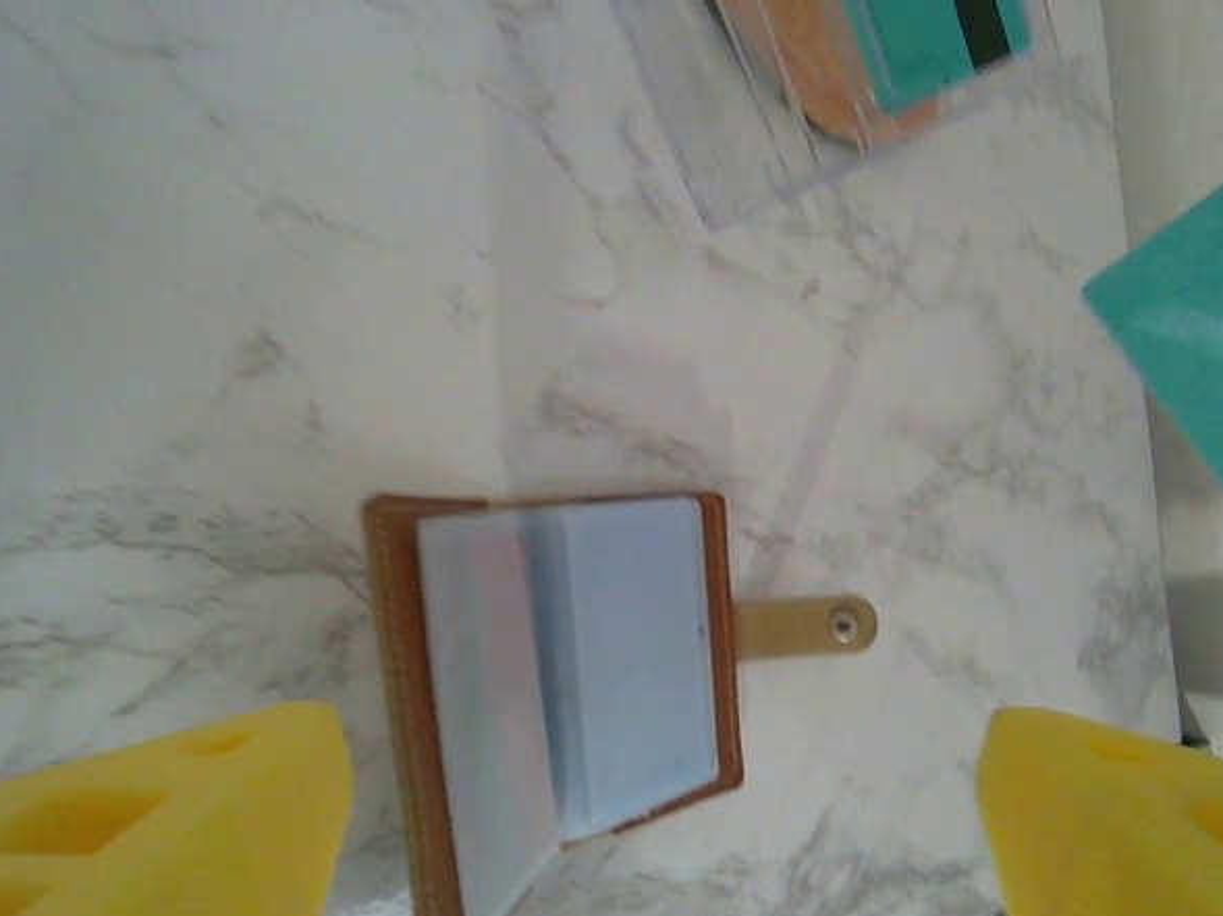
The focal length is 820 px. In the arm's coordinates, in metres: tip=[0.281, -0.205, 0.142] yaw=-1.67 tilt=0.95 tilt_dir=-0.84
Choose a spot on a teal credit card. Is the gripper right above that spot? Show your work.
Teal credit card: at (1213, 306)
Spot straight below the gripper: (280, 669)
Error right in the image ≈ 0.126 m
Error up in the image ≈ 0.079 m
Image right, in the arm's axes = (cos(yaw), sin(yaw)) = (cos(-1.67), sin(-1.67)) = (-0.099, -0.995)
Image up, in the arm's axes = (-sin(yaw), cos(yaw)) = (0.995, -0.099)
Move = error right · image right + error up · image up = 0.126 · (-0.099, -0.995) + 0.079 · (0.995, -0.099) = (0.066, -0.133) m
New position = tip + move = (0.281, -0.205) + (0.066, -0.133) = (0.347, -0.338) m
Length of the move = √(0.066² + (-0.133)²) = 0.148 m
Lined up (within 0.02 m)? 0.148 ≥ 0.02, so no
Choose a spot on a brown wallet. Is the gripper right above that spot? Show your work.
Brown wallet: at (804, 624)
Spot straight below the gripper: (280, 669)
Error right in the image ≈ 0.176 m
Error up in the image ≈ 0.009 m
Image right, in the arm's axes = (cos(yaw), sin(yaw)) = (cos(-1.67), sin(-1.67)) = (-0.099, -0.995)
Image up, in the arm's axes = (-sin(yaw), cos(yaw)) = (0.995, -0.099)
Move = error right · image right + error up · image up = 0.176 · (-0.099, -0.995) + 0.009 · (0.995, -0.099) = (-0.008, -0.176) m
New position = tip + move = (0.281, -0.205) + (-0.008, -0.176) = (0.273, -0.381) m
Length of the move = √((-0.008)² + (-0.176)²) = 0.176 m
Lined up (within 0.02 m)? 0.176 ≥ 0.02, so no
